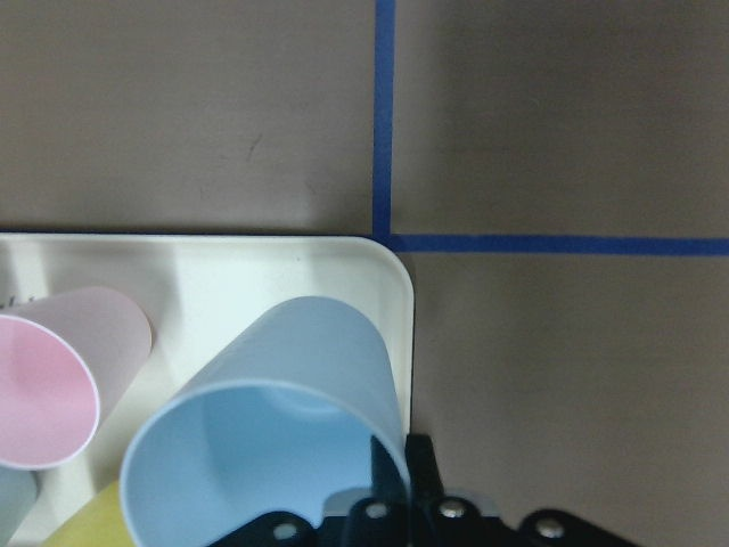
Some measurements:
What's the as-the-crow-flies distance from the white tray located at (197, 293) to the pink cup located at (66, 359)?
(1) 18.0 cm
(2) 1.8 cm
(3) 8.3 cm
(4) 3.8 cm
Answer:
3
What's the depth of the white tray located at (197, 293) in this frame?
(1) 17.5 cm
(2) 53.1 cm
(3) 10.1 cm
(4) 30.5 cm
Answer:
4
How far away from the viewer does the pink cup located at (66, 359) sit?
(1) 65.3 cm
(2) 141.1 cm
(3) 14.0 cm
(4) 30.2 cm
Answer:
4
